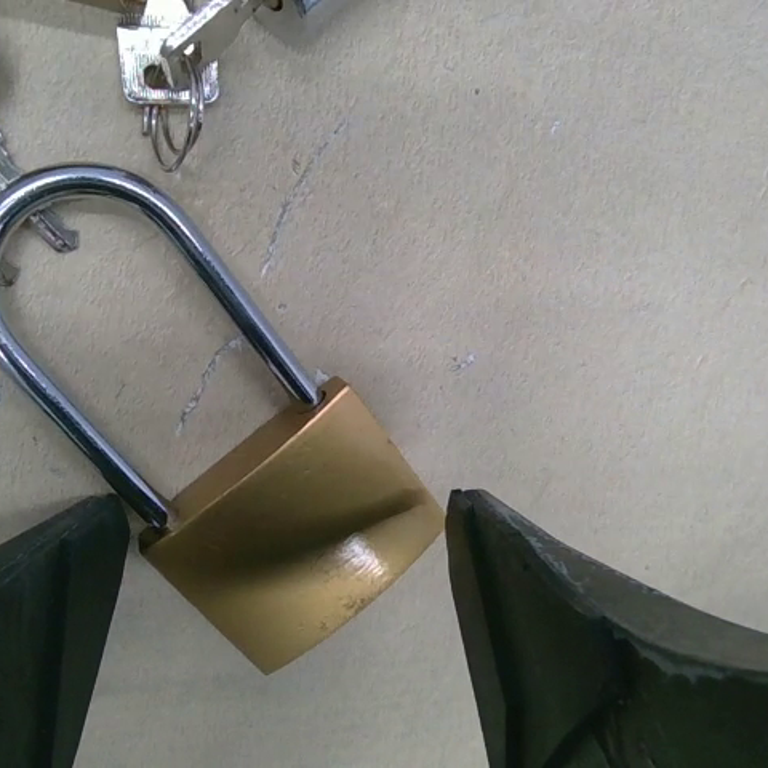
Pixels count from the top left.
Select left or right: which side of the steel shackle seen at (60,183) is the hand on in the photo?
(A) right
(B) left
(A)
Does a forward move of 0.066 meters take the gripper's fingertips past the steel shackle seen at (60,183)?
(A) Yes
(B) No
(A)
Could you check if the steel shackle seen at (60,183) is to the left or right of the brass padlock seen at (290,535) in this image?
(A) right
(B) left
(B)
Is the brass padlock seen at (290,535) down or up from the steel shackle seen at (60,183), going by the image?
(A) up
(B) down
(B)
